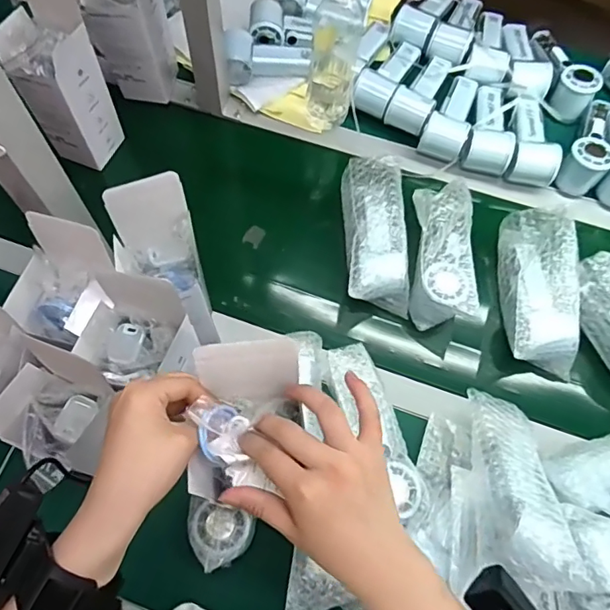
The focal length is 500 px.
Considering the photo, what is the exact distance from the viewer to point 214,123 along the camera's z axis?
0.861m

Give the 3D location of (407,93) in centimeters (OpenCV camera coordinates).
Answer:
(14.7, -30.5, 74.1)

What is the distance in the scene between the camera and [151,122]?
2.693ft

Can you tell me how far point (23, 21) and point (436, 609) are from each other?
70.5cm

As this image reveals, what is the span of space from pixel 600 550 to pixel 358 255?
391 mm

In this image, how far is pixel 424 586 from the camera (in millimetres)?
302

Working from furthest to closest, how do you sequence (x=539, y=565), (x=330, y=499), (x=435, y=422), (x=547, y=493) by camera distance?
(x=435, y=422)
(x=547, y=493)
(x=539, y=565)
(x=330, y=499)

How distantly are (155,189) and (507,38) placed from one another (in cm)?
66.5

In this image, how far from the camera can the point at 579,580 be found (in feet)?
1.368

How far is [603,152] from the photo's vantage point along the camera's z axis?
2.307 feet

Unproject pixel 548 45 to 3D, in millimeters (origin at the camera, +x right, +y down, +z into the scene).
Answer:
(377, -404, 814)

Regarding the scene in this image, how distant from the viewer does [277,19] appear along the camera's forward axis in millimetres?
776

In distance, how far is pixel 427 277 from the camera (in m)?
0.623

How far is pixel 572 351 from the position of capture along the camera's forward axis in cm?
60.7

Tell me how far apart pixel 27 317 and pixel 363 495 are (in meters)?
0.349

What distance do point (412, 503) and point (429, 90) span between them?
591 millimetres

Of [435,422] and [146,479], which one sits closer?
[146,479]

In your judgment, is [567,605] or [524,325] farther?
[524,325]

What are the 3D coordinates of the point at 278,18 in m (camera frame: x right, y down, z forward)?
(-0.042, -0.437, 0.778)

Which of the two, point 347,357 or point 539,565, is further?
point 347,357

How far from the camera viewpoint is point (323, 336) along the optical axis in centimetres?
62.6

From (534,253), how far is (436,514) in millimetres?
347

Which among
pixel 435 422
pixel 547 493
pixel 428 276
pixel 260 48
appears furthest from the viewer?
pixel 260 48
